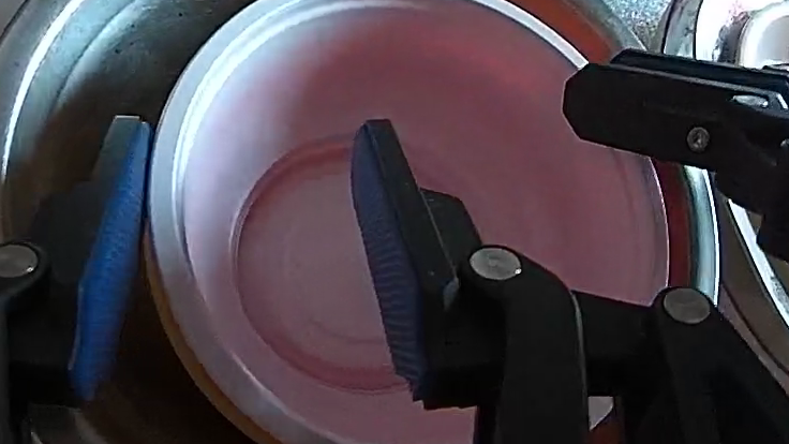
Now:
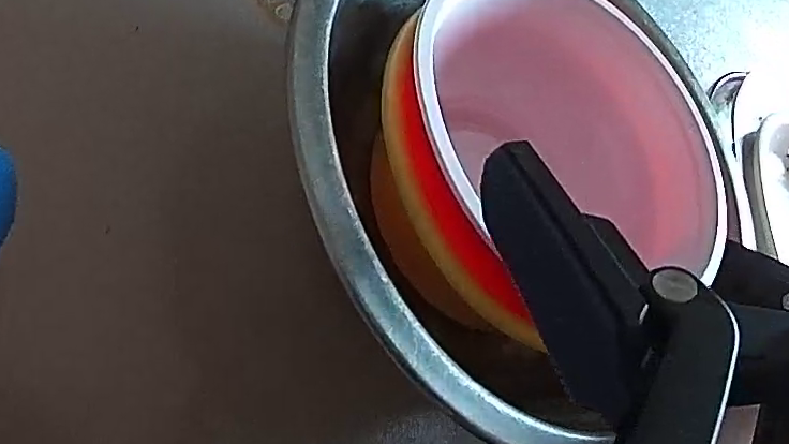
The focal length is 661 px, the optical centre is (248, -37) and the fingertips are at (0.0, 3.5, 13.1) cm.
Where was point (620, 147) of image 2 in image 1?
[508, 147]
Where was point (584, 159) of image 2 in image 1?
[464, 166]
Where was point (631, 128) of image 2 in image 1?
[518, 117]
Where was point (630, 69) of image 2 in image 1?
[502, 44]
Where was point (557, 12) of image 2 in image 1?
out of view
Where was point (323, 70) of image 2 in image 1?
[1, 177]
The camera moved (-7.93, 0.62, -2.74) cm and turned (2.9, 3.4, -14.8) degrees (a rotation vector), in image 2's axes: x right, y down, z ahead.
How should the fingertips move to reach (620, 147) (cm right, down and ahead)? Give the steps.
Match in image 1: (508, 147)
Lens distortion: too large to triangulate
Depth by eye: about 18.7 cm
Right of the camera: about 12.3 cm
Down from the camera: about 6.1 cm
From the fingertips = (right, down, depth) - fingertips = (12.3, 6.1, 18.7) - (0.0, 3.5, 13.1) = (12.3, 2.6, 5.6) cm
Between the fingers? no
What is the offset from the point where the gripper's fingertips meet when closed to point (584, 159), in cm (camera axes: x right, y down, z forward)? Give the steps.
Match in image 1: (464, 166)
Lens distortion: too large to triangulate
Depth by eye: about 19.1 cm
Right of the camera: about 11.1 cm
Down from the camera: about 6.4 cm
From the fingertips = (right, down, depth) - fingertips = (11.1, 6.4, 19.1) - (0.0, 3.5, 13.1) = (11.1, 2.9, 6.0) cm
Between the fingers? no
